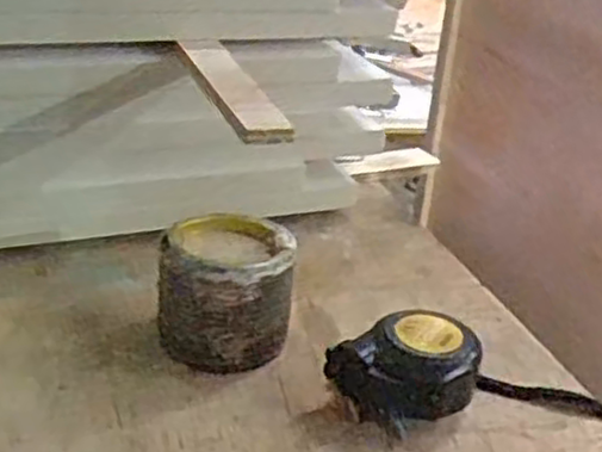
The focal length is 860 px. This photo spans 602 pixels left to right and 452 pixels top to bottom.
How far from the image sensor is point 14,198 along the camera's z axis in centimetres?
52.1

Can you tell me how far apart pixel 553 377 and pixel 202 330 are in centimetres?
20.1

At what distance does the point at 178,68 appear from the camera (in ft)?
1.719

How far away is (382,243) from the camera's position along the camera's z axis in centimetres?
60.7

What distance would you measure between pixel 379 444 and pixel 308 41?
0.277 m

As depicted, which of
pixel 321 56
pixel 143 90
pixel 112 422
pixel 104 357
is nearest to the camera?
pixel 112 422

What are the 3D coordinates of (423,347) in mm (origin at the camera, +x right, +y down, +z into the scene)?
(61, 60, 427)

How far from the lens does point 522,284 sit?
4.388 ft

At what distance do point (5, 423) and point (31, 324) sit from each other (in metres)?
0.081

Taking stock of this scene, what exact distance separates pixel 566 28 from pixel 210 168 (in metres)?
0.897

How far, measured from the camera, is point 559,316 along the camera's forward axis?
1300mm

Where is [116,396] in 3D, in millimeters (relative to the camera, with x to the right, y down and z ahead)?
(-93, 86, 436)

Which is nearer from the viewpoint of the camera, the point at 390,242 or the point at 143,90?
the point at 143,90

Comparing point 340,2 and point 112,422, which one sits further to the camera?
point 340,2

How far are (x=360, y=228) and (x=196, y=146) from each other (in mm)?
139

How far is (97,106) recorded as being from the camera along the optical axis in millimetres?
515

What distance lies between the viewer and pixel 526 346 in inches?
19.89

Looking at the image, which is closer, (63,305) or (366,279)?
(63,305)

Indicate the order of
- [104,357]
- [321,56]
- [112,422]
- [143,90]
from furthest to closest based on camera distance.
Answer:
[321,56], [143,90], [104,357], [112,422]

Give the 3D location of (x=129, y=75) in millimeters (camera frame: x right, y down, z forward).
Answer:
(-102, -90, 514)

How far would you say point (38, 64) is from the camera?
0.496 m

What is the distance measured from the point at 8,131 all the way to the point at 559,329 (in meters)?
0.979

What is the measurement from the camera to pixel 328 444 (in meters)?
0.420
